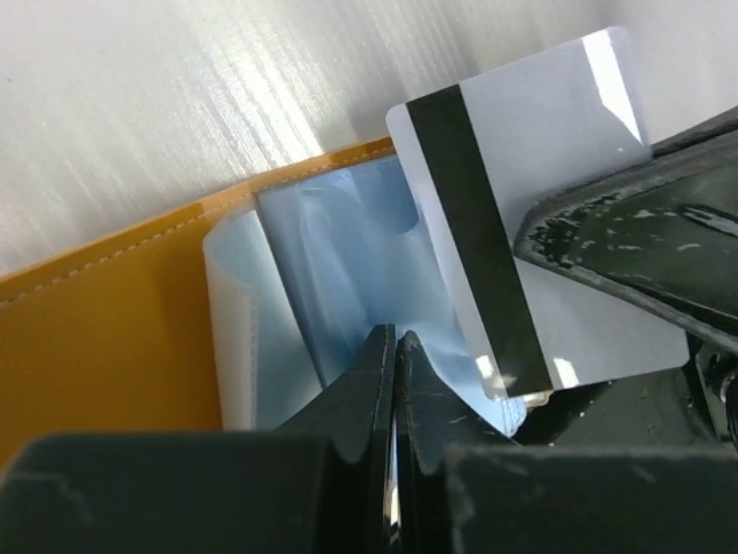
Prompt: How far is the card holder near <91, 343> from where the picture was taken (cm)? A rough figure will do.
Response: 12

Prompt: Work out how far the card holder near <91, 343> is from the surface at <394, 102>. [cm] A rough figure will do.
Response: 10

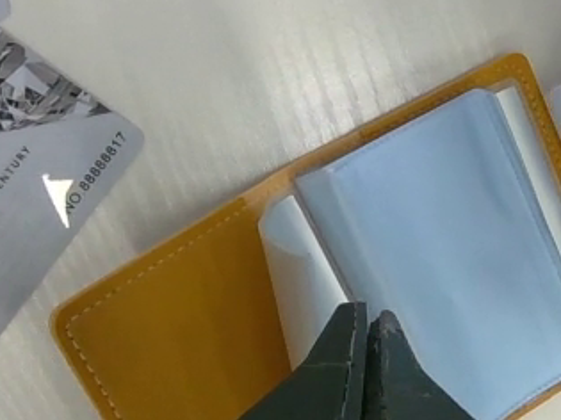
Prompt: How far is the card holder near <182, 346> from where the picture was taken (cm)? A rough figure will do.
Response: 19

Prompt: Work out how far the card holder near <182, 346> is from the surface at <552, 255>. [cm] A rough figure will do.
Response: 11

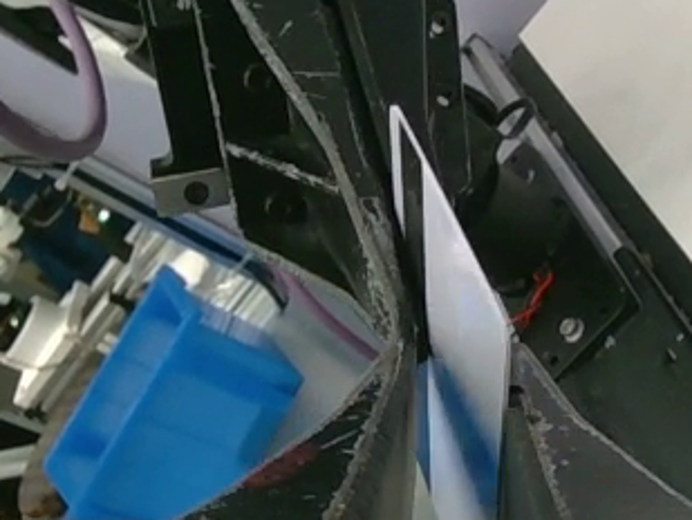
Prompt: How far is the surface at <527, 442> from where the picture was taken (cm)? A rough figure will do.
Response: 10

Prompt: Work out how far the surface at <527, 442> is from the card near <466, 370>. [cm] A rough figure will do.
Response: 4

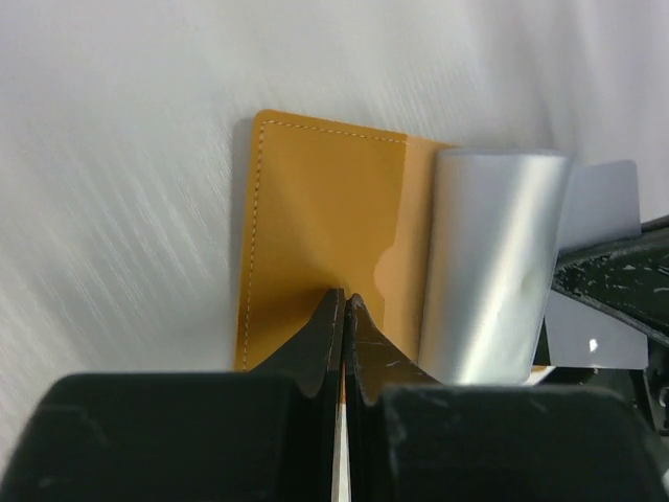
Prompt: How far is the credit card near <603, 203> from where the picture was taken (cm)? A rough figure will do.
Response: 15

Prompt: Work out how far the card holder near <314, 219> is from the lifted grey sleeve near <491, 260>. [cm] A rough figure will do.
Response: 7

